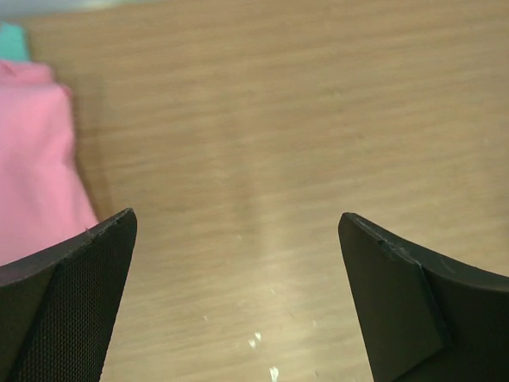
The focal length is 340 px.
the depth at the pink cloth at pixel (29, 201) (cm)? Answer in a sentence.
The depth is 33.4 cm.
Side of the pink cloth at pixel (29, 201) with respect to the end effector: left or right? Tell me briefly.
Looks like left.
